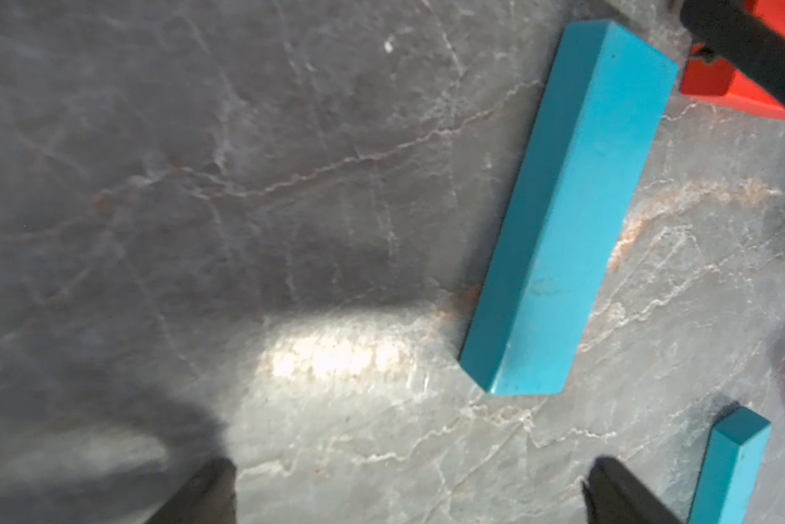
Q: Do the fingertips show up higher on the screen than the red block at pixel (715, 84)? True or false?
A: False.
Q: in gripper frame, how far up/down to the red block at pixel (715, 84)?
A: Up by 2.7 in.
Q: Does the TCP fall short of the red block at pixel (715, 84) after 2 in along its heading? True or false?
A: True.
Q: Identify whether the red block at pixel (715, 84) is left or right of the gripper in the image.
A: Right.
